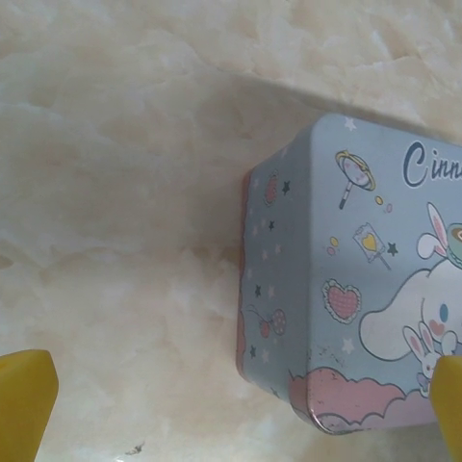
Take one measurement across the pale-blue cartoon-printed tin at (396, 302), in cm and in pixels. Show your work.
True span ≈ 12.7 cm
Endpoints: (396, 130), (396, 425)
Span in the image = 425 − 130 = 295 px
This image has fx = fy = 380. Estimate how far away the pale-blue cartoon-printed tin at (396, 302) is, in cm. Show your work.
Depth = focal length × true span ÷ span in the image = 380 × 12.7 ÷ 295 = 16.4 cm
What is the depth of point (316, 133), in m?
0.155
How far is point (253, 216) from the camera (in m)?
0.203
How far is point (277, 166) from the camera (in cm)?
18.1
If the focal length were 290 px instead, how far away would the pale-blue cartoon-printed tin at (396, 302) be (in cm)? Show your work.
Depth = focal length × true span ÷ span in the image = 290 × 12.7 ÷ 295 = 12.5 cm
